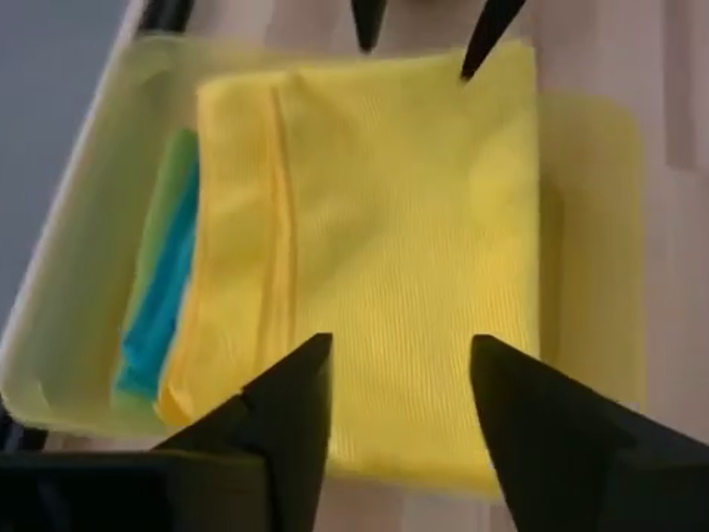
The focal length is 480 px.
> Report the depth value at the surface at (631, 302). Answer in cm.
Depth: 25.7 centimeters.
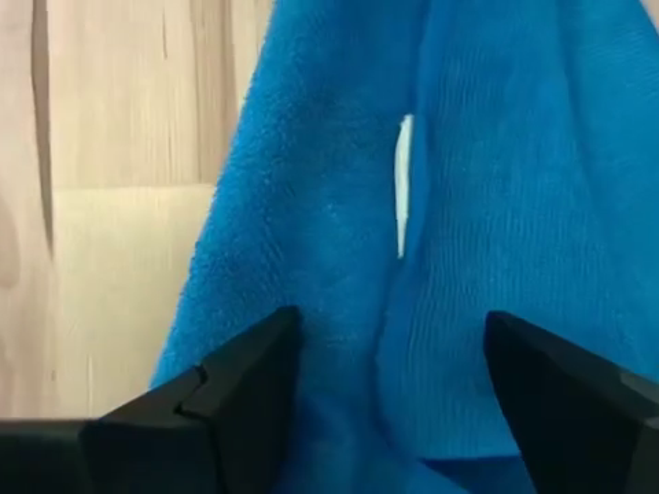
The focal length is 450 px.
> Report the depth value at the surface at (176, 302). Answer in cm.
Depth: 10.2 centimeters.
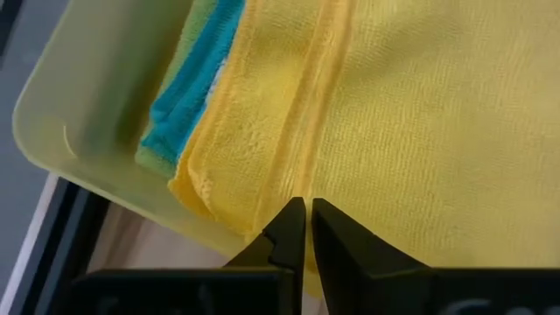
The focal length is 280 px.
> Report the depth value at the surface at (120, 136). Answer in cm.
Depth: 15.4 centimeters.
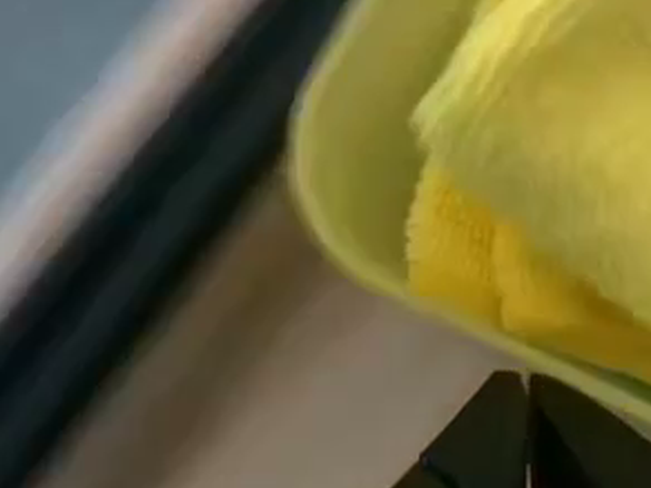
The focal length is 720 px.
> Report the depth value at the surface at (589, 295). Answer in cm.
Depth: 9.4 centimeters.
